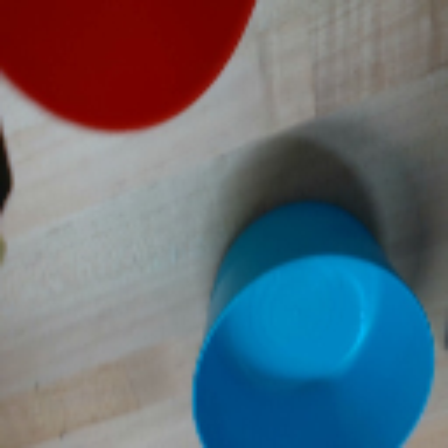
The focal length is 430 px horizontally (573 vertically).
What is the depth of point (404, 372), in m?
0.21
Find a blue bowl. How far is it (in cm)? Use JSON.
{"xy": [313, 341], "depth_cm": 23.4}
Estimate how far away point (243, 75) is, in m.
0.18
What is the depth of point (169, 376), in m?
0.24
